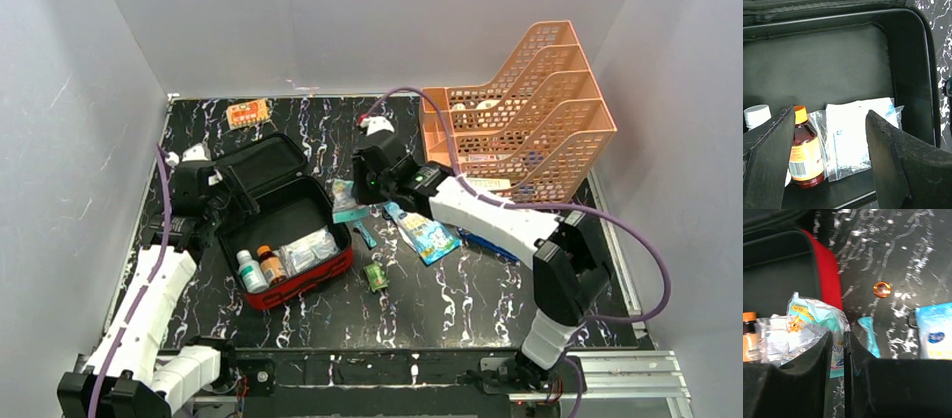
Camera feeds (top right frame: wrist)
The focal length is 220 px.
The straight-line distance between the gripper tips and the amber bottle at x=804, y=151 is thirteen centimetres.
